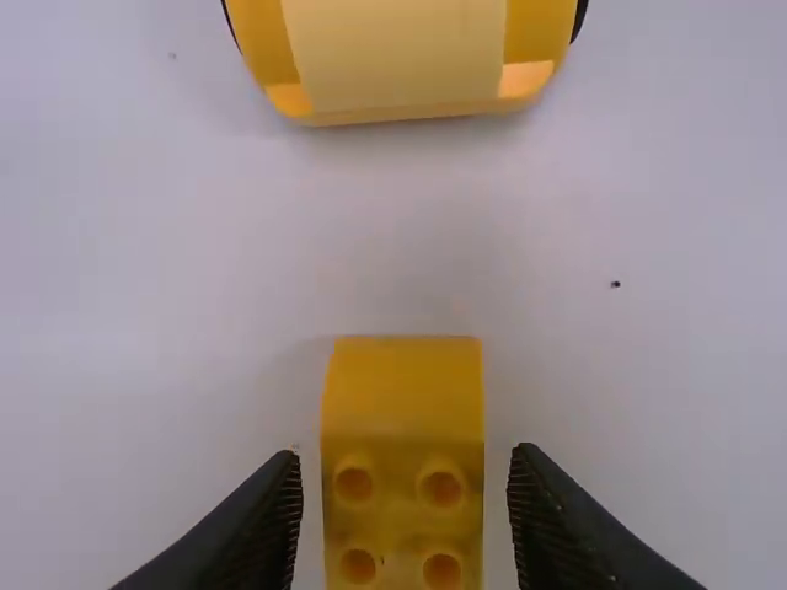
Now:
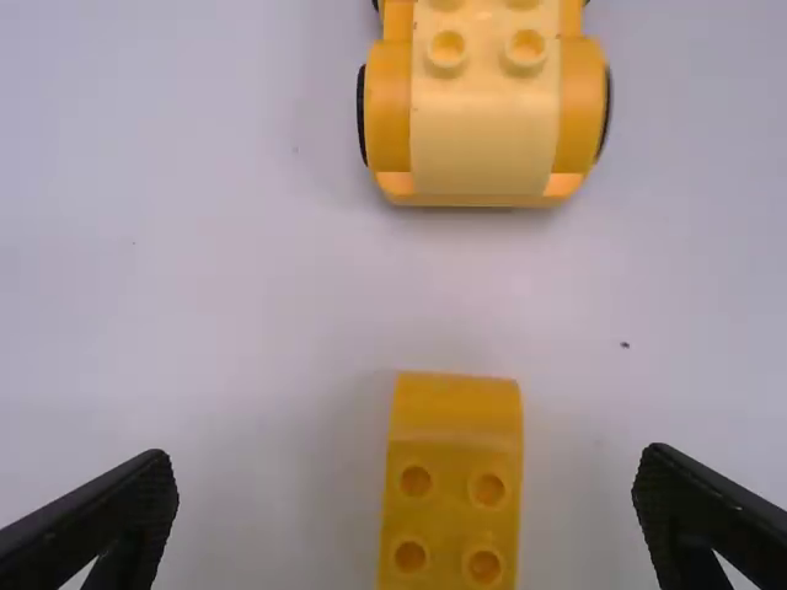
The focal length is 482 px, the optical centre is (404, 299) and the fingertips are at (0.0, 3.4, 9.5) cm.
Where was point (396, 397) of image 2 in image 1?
[328, 381]
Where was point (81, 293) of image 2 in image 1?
out of view
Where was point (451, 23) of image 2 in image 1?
out of view
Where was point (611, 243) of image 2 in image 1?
[597, 150]
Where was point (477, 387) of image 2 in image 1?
[428, 357]
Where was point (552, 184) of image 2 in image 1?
[509, 80]
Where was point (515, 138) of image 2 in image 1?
[444, 20]
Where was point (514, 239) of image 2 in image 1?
[471, 154]
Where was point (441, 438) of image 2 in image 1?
[382, 432]
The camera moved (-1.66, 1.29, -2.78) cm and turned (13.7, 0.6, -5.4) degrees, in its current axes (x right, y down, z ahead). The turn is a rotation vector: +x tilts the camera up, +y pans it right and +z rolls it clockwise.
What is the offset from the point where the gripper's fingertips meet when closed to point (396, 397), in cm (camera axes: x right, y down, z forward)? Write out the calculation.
Same point in image 1: (328, 381)
Lens distortion: small
Without the rotation = (328, 381) rotated by (-13.7, -0.6, 5.4) degrees = (304, 499)
Parallax in y = 499 - 397 = 102 px
Pixels from centre = 499 - 299 = 200 px
Depth = (focal length * move down - pixels from centre * move ahead) / parallax = (482 * 1.29 - 200 * (-2.78)) / 102 = (621.78 - (-556)) / 102 = 1177.78 / 102 = 11.5 cm
Right of the camera = (x - centre x) * depth / focal length = (396 - 404) * 11.5 / 482 = -0.2 cm
Down from the camera = (y - centre y) * depth / focal length = (397 - 299) * 11.5 / 482 = 2.3 cm
Offset = (right, down, depth) - fingertips = (-0.2, 2.3, 11.5) - (0.0, 3.4, 9.5) = (-0.2, -1.1, 2.0) cm
Would the fingertips close on that exact spot? no
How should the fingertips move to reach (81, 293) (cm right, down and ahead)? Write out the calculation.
Same point in image 1: out of view, so can't triangulate
Depth: about 14.4 cm
Right of the camera: about -9.8 cm
Down from the camera: about -0.2 cm
Offset = (right, down, depth) - fingertips = (-9.8, -0.2, 14.4) - (0.0, 3.4, 9.5) = (-9.8, -3.6, 4.9) cm
Would the fingertips close on that exact spot? no
